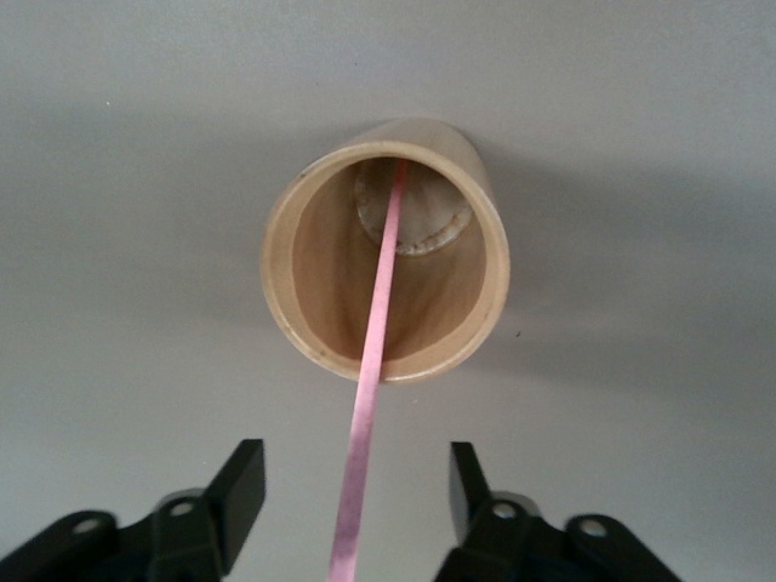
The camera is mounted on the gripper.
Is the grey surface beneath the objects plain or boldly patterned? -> Plain, with a few small specks
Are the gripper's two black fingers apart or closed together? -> Apart
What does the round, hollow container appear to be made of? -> It appears to be made of wood or bamboo.
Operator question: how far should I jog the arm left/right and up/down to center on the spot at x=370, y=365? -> 0.4 cm right / 3.6 cm up
